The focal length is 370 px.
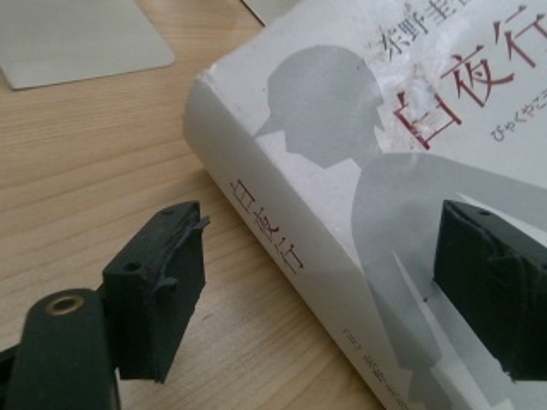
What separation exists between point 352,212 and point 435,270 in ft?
0.090

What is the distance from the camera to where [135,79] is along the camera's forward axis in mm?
198

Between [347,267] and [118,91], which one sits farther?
[118,91]

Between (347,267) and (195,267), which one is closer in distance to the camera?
(195,267)

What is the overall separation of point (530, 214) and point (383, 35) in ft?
0.260

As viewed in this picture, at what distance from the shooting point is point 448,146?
0.405ft

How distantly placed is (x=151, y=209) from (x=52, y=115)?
0.066 meters

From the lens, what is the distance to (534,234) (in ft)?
0.396

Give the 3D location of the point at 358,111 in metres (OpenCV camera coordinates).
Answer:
(0.028, -0.030, 0.120)

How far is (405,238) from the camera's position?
0.107 meters

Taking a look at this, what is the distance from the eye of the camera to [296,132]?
0.117m

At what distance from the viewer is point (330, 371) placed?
14.2 cm

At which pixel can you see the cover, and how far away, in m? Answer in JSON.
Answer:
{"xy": [431, 128], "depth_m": 0.131}

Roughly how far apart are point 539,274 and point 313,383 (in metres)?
0.098

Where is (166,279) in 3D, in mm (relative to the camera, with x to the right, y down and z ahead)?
(-20, 14, 71)

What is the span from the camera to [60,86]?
181 mm

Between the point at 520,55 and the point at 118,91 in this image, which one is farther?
the point at 118,91

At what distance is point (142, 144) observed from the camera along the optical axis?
175 mm
